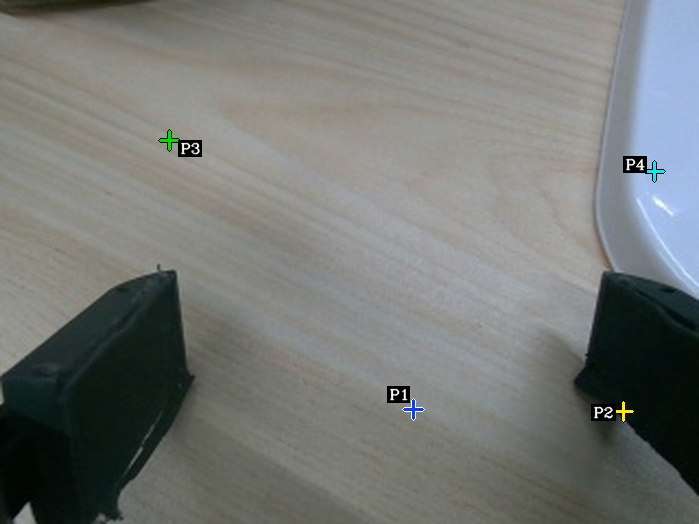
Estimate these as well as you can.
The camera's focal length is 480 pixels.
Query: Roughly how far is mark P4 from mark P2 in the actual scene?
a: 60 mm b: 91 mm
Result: a: 60 mm
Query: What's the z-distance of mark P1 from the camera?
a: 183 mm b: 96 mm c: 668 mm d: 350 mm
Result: b: 96 mm
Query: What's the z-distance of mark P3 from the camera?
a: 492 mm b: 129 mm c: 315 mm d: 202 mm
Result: b: 129 mm
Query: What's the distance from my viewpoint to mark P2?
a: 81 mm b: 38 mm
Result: a: 81 mm
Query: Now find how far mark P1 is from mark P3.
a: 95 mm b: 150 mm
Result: a: 95 mm
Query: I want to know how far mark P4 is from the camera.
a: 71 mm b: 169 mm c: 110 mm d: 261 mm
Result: c: 110 mm
